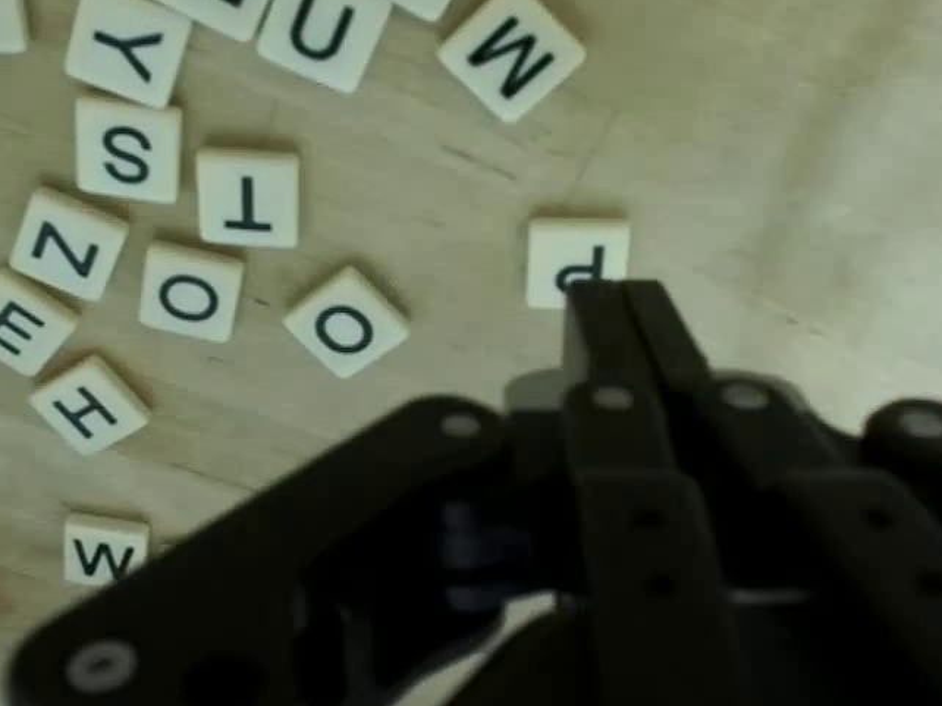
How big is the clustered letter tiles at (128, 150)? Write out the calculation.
Real size ≈ 1.9 cm
Edge pixels: (75, 144), (179, 157)
Size in pixels = √((179 − 75)² + (157 − 144)²) = 105 px
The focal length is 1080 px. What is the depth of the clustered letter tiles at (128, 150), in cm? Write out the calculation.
Depth = focal length × real size ÷ size in pixels = 1080 × 1.9 ÷ 105 = 19.5 cm
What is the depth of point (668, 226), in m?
0.20
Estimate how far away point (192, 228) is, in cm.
20.8
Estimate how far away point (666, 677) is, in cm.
7.5
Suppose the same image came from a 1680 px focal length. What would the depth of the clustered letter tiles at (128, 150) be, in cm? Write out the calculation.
Depth = focal length × real size ÷ size in pixels = 1680 × 1.9 ÷ 105 = 30.4 cm
